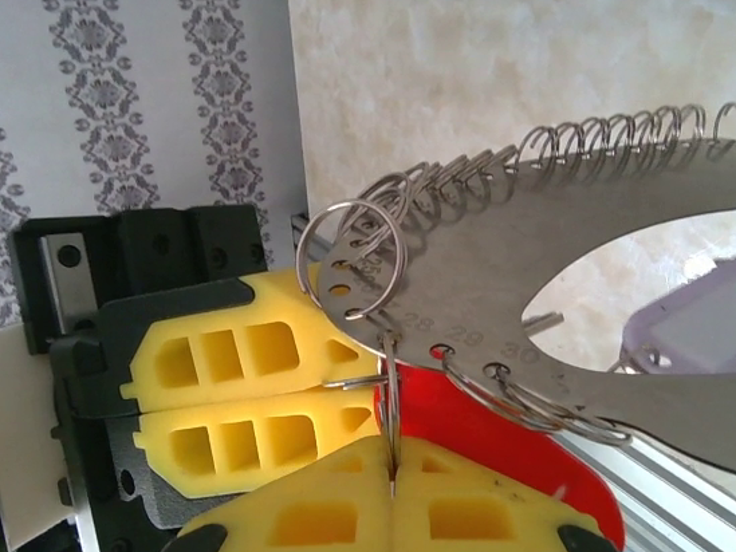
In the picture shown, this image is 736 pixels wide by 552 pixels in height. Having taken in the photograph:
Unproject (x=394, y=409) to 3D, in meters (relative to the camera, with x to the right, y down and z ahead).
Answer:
(0.005, 0.024, 0.095)

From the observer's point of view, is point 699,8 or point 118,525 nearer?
point 118,525

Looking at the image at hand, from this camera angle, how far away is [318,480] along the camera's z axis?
75mm

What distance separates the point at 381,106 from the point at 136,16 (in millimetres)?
309

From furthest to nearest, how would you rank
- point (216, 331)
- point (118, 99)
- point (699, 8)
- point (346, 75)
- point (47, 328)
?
point (118, 99), point (346, 75), point (699, 8), point (47, 328), point (216, 331)

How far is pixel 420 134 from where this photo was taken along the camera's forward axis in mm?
439

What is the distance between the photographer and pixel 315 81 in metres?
0.580

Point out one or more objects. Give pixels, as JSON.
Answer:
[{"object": "purple tag", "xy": [713, 322]}, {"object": "keyring", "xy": [660, 181]}]

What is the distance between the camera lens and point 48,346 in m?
0.137

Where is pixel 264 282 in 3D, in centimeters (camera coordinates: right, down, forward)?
(-2.1, 0.1, 10.8)

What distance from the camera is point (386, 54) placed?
45.1 centimetres

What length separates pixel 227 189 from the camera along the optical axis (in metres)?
0.691

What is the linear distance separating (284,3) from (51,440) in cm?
63.7

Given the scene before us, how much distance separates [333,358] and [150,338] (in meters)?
0.042

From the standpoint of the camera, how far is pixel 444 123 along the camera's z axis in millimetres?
408

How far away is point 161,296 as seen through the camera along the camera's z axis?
11.5 centimetres

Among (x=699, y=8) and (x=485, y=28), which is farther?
(x=485, y=28)

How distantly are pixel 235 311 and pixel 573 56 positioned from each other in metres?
0.269
